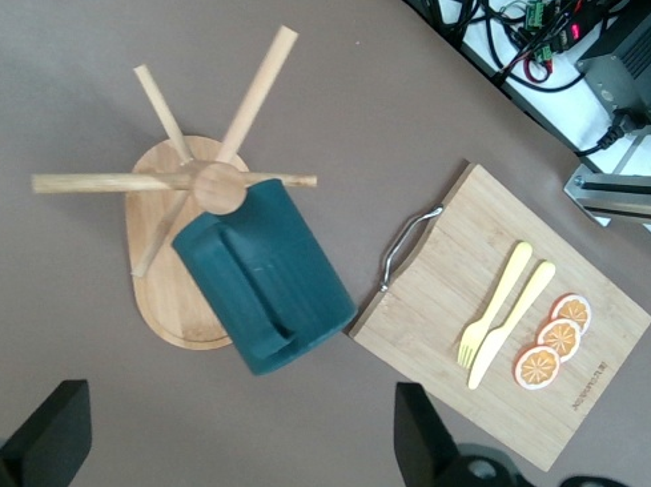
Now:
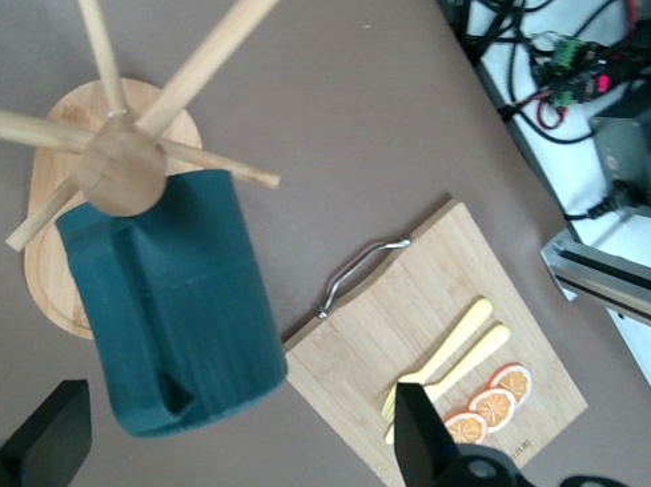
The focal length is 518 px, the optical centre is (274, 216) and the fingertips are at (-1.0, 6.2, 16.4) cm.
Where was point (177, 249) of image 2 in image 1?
[259, 236]
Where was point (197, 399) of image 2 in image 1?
[297, 333]
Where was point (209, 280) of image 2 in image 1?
[285, 252]
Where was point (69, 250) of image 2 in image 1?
[190, 254]
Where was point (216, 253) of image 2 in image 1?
[285, 234]
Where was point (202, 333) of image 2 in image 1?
[289, 288]
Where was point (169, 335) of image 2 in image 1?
[268, 293]
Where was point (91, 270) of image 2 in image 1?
[211, 259]
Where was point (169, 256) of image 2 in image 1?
[254, 241]
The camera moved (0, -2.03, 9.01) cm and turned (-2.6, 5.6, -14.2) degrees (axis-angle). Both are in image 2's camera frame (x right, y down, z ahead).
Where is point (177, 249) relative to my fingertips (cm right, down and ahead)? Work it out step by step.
Match in image 1: (259, 236)
Lens distortion: small
Corrected for the turn = (259, 236) rotated by (2.6, -5.6, 14.2) degrees = (207, 202)
Disparity in y = 202 - 249 = -47 px
Pixels from centre = 202 - 216 = -14 px
Depth = (focal length · move down - pixels from centre · move ahead) / disparity = (518 · (-2.03) - (-14) · 9.01) / (-47) = (-1051.54 - (-126.14)) / (-47) = -925.4 / (-47) = 19.7 cm
Right of the camera = (x - centre x) · depth / focal length = (177 - 274) · 19.7 / 518 = -3.7 cm
Down from the camera = (y - centre y) · depth / focal length = (249 - 216) · 19.7 / 518 = 1.3 cm
Offset = (right, down, depth) - fingertips = (-3.7, 1.3, 19.7) - (-1.0, 6.2, 16.4) = (-2.7, -4.9, 3.3) cm
Is that point where the fingertips would close? no
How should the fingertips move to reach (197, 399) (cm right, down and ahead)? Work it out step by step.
Match in image 1: (297, 333)
Lens distortion: small
Corrected for the turn = (297, 333) rotated by (2.6, -5.6, 14.2) degrees = (220, 305)
Disparity in y = 305 - 399 = -94 px
Pixels from centre = 305 - 216 = 89 px
Depth = (focal length · move down - pixels from centre · move ahead) / disparity = (518 · (-2.03) - 89 · 9.01) / (-94) = (-1051.54 - 801.89) / (-94) = -1853.43 / (-94) = 19.7 cm
Right of the camera = (x - centre x) · depth / focal length = (197 - 274) · 19.7 / 518 = -2.9 cm
Down from the camera = (y - centre y) · depth / focal length = (399 - 216) · 19.7 / 518 = 7.0 cm
Offset = (right, down, depth) - fingertips = (-2.9, 7.0, 19.7) - (-1.0, 6.2, 16.4) = (-1.9, 0.8, 3.3) cm
Is that point where the fingertips would close? no
